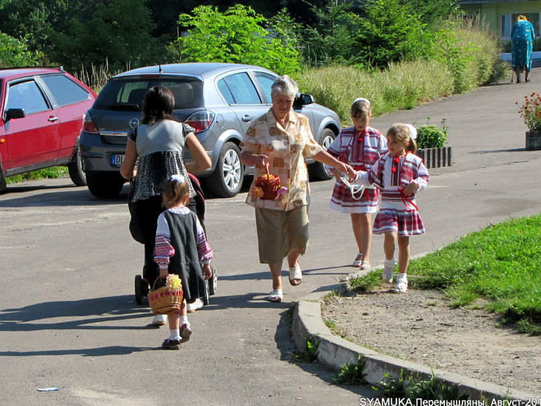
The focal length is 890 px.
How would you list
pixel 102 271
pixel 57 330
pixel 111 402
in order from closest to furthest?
1. pixel 111 402
2. pixel 57 330
3. pixel 102 271

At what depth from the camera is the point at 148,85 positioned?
12.4 m

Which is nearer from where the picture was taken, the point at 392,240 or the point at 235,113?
the point at 392,240

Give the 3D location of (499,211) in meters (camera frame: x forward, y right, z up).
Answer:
(11.19, 2.88, -0.10)

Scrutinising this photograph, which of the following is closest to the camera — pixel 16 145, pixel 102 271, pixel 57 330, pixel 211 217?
pixel 57 330

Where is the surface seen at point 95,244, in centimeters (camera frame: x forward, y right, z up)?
(989, -195, -47)

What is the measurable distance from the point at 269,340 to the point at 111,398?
159 cm

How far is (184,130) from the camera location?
7.04 m

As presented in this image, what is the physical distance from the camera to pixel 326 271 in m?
8.38

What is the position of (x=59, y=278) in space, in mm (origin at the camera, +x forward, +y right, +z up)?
(8415, -2000, -718)

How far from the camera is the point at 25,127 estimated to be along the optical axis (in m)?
14.3

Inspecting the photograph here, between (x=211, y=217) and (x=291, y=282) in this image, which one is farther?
(x=211, y=217)

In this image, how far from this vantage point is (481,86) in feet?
102

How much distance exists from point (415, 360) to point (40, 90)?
35.9 feet

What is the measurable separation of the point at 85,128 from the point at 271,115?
614 cm

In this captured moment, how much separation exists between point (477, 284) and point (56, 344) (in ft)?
10.6

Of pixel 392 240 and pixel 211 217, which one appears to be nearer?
pixel 392 240

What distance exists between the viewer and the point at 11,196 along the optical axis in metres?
14.3

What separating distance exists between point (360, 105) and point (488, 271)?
6.42 feet

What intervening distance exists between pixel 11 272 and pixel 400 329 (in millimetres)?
4267

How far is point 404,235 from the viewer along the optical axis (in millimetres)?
7309

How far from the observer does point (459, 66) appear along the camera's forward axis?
29.6 metres

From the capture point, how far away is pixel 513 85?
3055 centimetres
